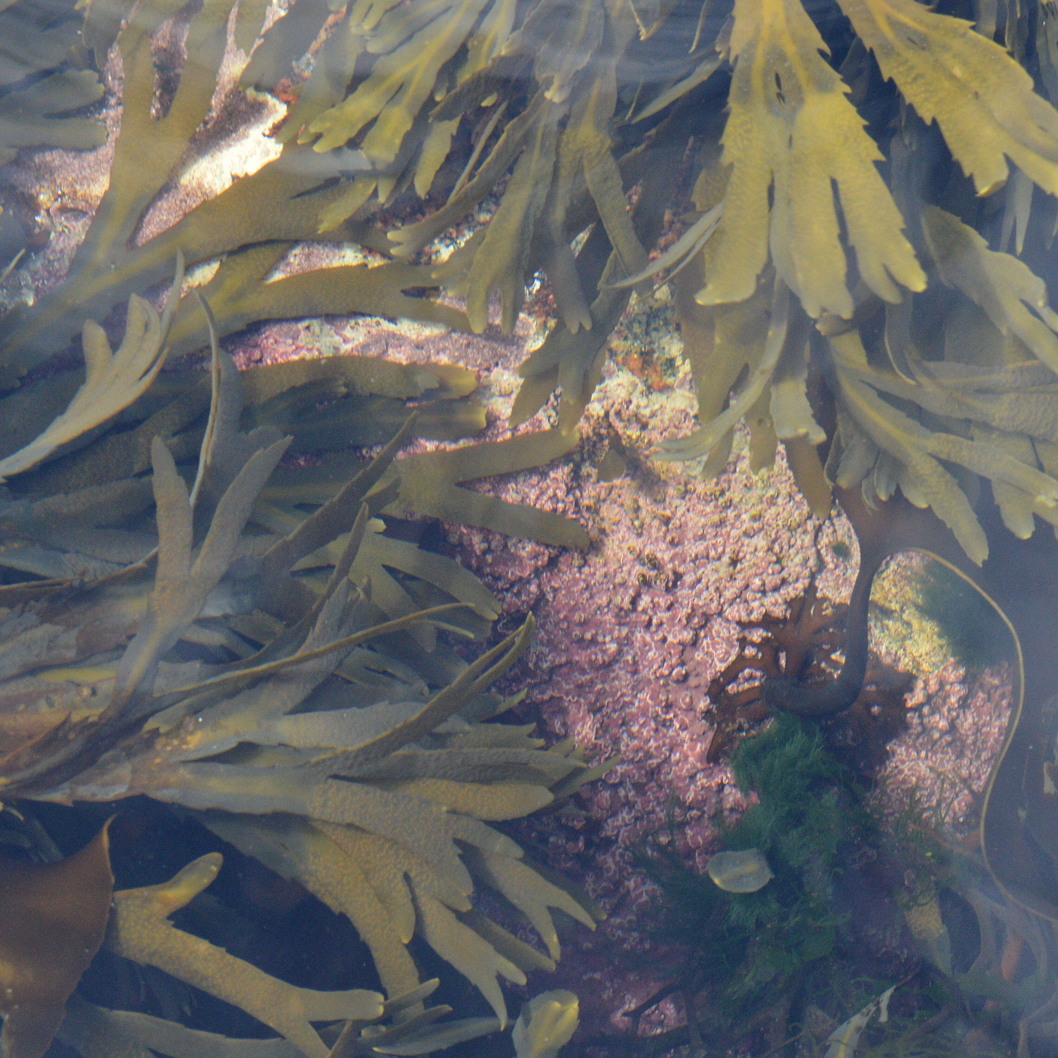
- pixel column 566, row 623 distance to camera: 31.3cm
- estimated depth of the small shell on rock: 28.3cm
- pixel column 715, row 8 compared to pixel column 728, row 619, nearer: pixel column 715, row 8
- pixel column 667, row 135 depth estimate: 27.3cm
